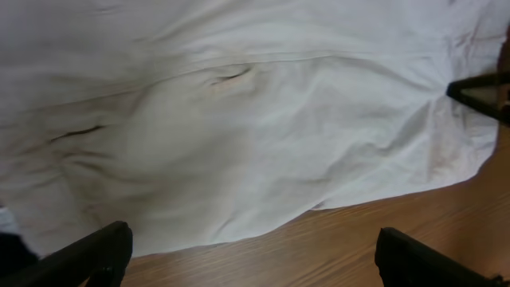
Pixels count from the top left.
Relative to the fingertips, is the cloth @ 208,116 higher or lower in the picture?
Higher.
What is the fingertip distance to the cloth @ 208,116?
Approx. 0.177 m.
